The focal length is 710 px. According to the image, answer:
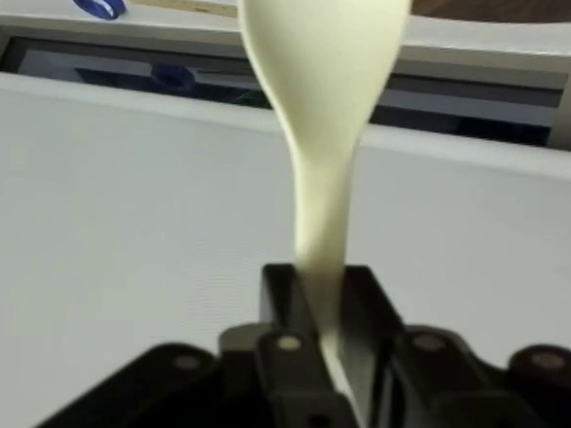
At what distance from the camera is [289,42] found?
0.534ft

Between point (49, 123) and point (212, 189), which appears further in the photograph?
point (49, 123)

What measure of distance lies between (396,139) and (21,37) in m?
0.967

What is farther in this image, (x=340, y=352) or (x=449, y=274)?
(x=449, y=274)

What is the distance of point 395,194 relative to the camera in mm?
1012

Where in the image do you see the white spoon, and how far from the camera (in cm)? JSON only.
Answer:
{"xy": [324, 11], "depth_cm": 16.1}

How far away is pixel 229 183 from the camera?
1.117 m

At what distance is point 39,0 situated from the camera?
4.674ft

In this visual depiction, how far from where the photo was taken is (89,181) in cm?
122.6

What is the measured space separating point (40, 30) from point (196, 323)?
0.849 metres

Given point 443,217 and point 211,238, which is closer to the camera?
point 443,217

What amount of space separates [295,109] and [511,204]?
828 mm

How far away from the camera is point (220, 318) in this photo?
1.043 meters

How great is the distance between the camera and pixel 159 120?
3.979ft

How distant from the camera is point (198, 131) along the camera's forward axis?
1.171m

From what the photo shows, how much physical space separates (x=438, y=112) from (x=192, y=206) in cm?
40.3

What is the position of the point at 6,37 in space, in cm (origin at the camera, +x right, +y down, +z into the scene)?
(-64.0, -40.7, 158.3)

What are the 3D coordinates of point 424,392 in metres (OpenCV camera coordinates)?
(0.021, 0.028, 0.115)
